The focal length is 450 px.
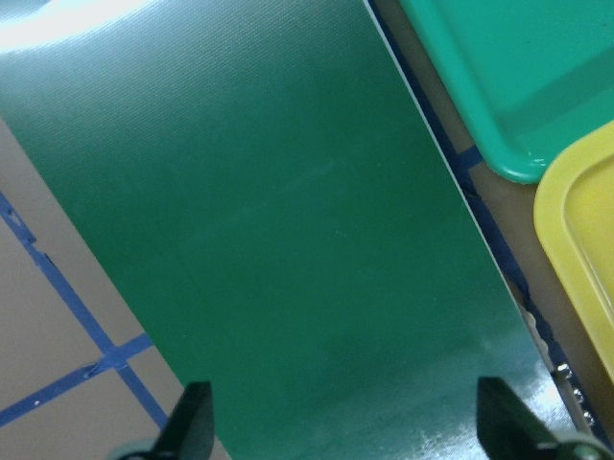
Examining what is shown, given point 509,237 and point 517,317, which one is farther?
point 509,237

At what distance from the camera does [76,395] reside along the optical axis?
0.970 ft

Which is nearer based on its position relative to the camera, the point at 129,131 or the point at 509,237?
the point at 129,131

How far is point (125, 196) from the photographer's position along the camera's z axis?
18.8 cm

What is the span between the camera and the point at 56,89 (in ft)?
0.589

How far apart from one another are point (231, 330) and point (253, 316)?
0.012 m

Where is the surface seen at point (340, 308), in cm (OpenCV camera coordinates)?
(1.3, 3.4, 19.3)

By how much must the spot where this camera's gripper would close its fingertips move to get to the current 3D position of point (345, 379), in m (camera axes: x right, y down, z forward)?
(0.005, 0.009, 0.041)

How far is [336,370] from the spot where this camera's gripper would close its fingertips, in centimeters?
4.0

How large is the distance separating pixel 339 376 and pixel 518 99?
16.8cm

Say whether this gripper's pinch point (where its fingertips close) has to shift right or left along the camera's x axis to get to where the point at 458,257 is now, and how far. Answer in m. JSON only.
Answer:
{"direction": "right", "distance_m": 0.050}

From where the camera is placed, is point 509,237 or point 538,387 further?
point 509,237

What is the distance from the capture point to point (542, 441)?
109 mm

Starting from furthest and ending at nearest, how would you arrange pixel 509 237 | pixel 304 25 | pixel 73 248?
pixel 73 248 → pixel 509 237 → pixel 304 25

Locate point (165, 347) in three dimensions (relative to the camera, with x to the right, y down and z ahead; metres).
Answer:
(-0.065, 0.053, 0.202)

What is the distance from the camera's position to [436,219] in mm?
182

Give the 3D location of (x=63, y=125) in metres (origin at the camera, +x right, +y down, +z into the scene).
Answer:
(-0.100, -0.043, 0.182)

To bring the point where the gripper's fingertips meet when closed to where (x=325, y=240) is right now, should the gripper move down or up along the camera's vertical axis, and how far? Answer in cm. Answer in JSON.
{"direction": "up", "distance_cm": 5.3}

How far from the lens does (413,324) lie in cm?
19.3

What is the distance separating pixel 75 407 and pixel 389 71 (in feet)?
0.951

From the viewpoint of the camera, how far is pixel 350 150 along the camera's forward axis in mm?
178

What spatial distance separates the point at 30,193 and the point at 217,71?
16.4cm

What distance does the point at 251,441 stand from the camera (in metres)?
0.210

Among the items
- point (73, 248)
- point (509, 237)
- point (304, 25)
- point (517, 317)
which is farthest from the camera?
point (73, 248)

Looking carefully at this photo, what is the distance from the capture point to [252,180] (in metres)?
0.183

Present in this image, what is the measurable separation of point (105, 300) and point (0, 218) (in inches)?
3.13

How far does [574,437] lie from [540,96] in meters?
0.166
